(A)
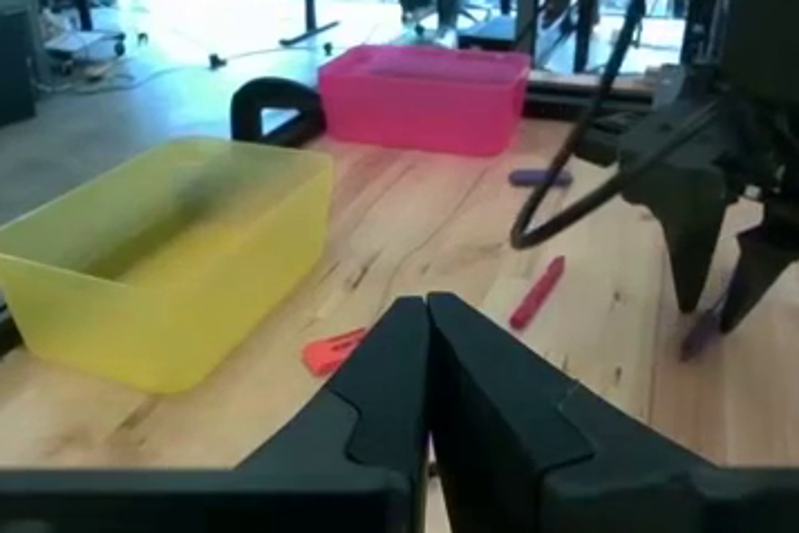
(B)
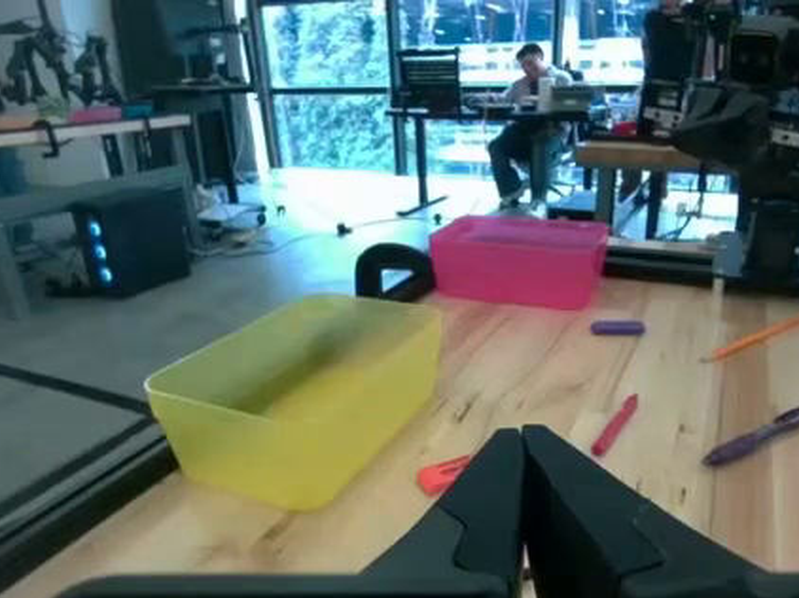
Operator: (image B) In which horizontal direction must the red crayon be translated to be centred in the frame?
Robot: left
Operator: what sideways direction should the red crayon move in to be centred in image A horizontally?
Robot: left
